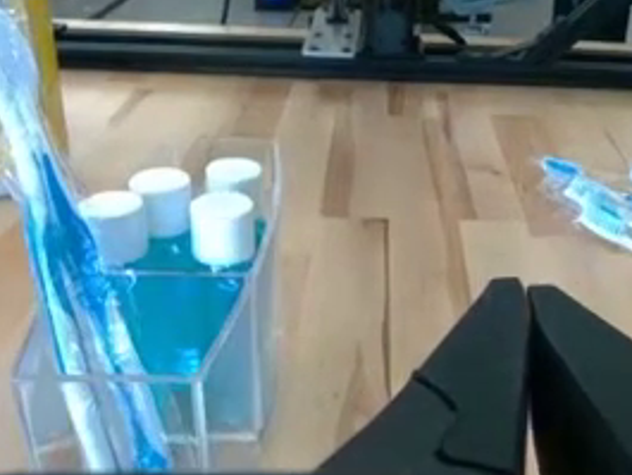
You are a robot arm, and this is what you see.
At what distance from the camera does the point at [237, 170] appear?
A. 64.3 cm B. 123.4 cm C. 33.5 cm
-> C
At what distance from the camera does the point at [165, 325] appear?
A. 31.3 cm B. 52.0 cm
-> A
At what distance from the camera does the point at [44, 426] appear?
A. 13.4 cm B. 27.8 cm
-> B
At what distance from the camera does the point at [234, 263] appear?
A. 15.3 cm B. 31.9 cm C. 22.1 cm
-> B
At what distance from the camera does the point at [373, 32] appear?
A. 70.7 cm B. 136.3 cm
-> A
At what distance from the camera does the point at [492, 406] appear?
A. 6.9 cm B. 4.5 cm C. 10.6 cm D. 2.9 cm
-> A
